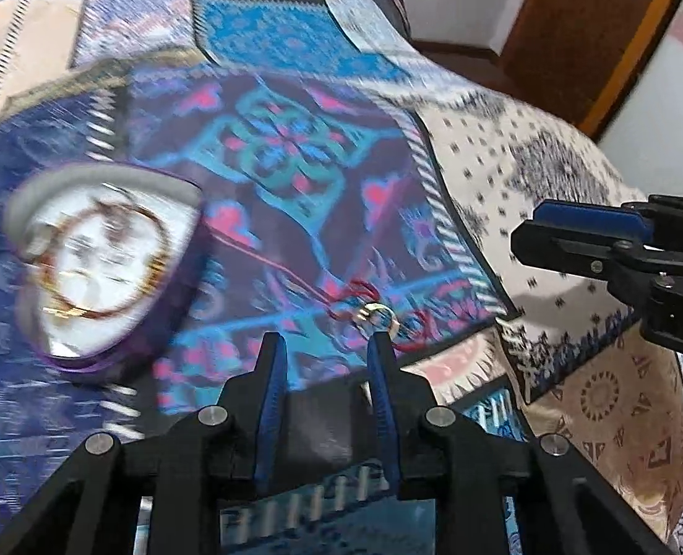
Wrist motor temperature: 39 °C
**Give me the range from the camera to the spot at column 390, row 301.**
20.0 centimeters

**Roughly how far is the purple heart-shaped jewelry box near column 103, row 263 from the spot at column 530, row 210 in the actual scene?**
26.6 centimeters

**From this vantage point, how far off is the purple heart-shaped jewelry box near column 103, row 263?**
13.9 centimeters

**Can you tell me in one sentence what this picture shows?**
A robot gripper is positioned over a colorful patterned cloth that holds an open container of jewelry and a few rings with red string.

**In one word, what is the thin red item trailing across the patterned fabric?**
String

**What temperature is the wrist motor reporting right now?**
The wrist motor is reporting 39 °C.

**Where along the depth axis is the spot at column 261, row 39, counting from the camera?**
43.5 centimeters

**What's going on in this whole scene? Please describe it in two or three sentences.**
Black gripper fingers reach over a surface covered in patchwork-style fabric with blue, purple, pink and cream designs. A purple container with jewelry inside sits on the left, and small rings lie near a tangle of red string in the middle. Another black gripper-like part comes in from the right, and there is something brown and wooden in the background.

